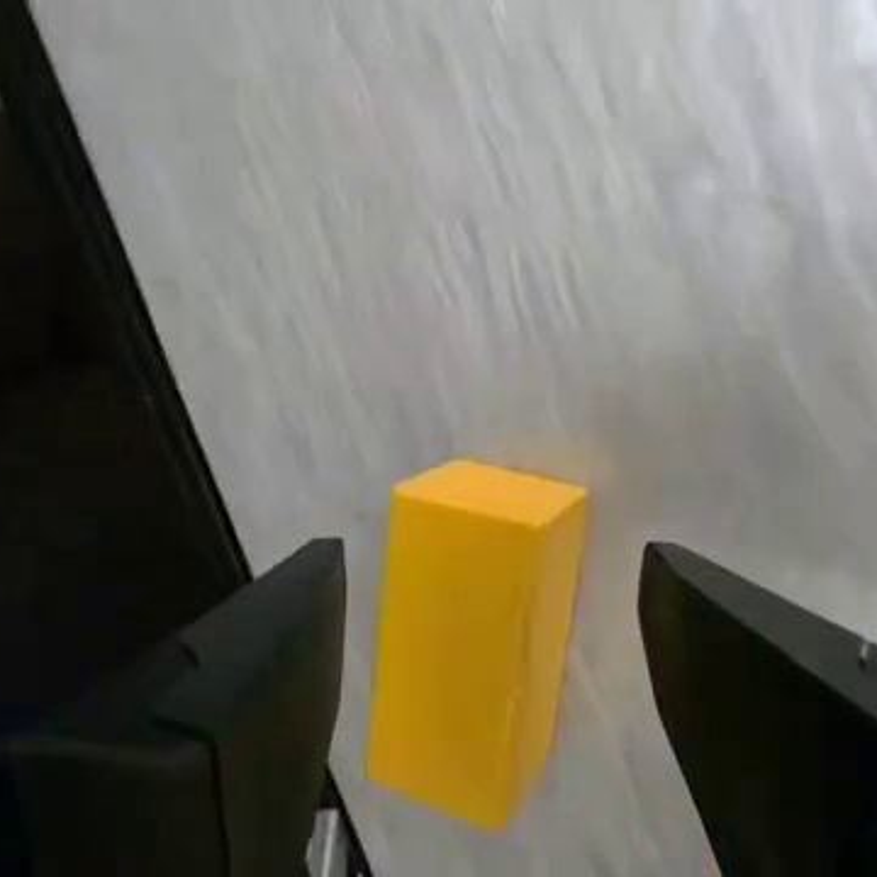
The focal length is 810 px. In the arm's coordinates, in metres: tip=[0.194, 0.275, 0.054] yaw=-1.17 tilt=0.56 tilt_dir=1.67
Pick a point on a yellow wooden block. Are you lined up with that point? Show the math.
Yellow wooden block: pixel (478, 634)
Going straight down, the gripper lands at: (633, 487)
Gap right in the image ≈ -0.017 m
Gap up in the image ≈ -0.021 m
Image right, in the arm's axes = (cos(yaw), sin(yaw)) = (cos(-1.17), sin(-1.17)) = (0.390, -0.921)
Image up, in the arm's axes = (-sin(yaw), cos(yaw)) = (0.921, 0.390)
Move = gap right × image right + gap up × image up = -0.017 × (0.390, -0.921) + (-0.021) × (0.921, 0.390) = (-0.026, 0.007) m
Target = tip + move = (0.194, 0.275) + (-0.026, 0.007) = (0.168, 0.282) m
Distance to move = √((-0.026)² + 0.007²) = 0.027 m
Lined up (within 0.02 m)? 0.027 ≥ 0.02, so no
